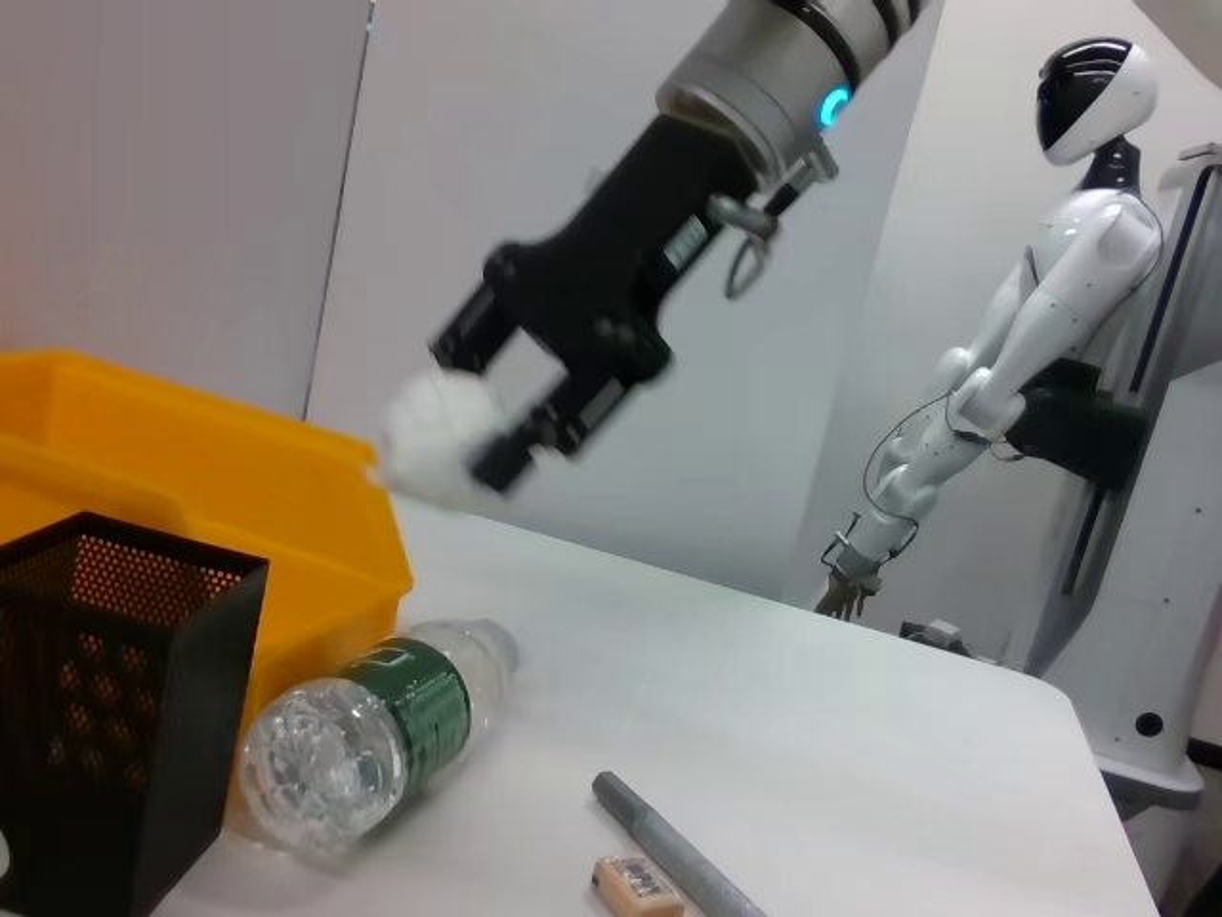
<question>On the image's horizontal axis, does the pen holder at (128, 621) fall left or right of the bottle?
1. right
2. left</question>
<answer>2</answer>
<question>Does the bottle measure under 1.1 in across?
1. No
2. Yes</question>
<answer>1</answer>
